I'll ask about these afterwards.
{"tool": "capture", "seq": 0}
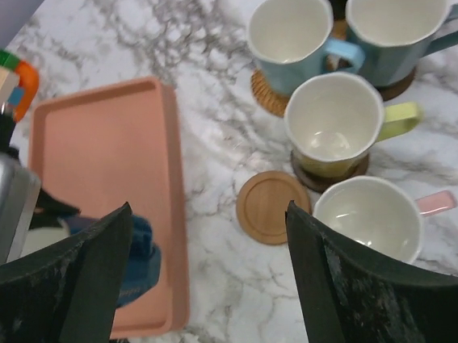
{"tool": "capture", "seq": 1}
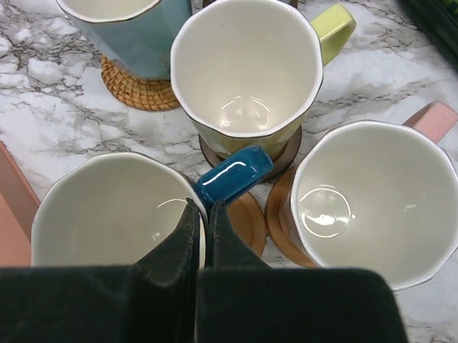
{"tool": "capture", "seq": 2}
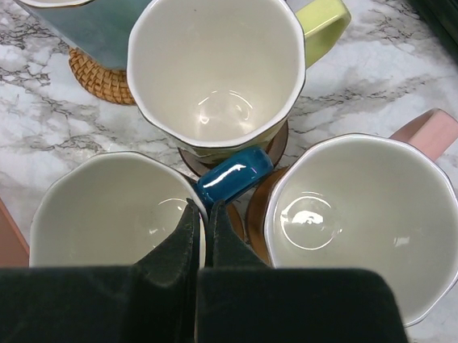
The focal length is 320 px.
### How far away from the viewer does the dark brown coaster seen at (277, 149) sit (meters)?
0.250

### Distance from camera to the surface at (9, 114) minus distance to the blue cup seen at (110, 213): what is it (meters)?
0.100

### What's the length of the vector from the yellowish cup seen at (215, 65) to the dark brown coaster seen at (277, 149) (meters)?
0.092

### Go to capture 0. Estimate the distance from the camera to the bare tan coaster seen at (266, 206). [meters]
0.390

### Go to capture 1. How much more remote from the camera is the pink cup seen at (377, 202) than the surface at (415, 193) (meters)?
0.040

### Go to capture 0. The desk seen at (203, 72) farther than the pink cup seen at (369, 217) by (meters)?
0.133

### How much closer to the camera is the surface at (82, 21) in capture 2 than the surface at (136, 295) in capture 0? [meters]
0.119

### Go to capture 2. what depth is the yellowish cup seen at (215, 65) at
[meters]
0.183

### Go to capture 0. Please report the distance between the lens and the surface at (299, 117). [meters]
0.303

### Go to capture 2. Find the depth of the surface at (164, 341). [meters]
0.055

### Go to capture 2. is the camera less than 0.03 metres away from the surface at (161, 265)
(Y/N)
N.

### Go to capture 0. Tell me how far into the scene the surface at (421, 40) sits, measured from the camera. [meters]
0.272

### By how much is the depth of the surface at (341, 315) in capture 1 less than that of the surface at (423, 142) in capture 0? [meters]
0.333

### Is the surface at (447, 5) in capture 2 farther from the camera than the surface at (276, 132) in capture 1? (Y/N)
Y.

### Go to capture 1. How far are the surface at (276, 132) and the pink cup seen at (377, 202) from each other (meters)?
0.100

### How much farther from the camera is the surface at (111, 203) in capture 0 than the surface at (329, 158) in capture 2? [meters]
0.289

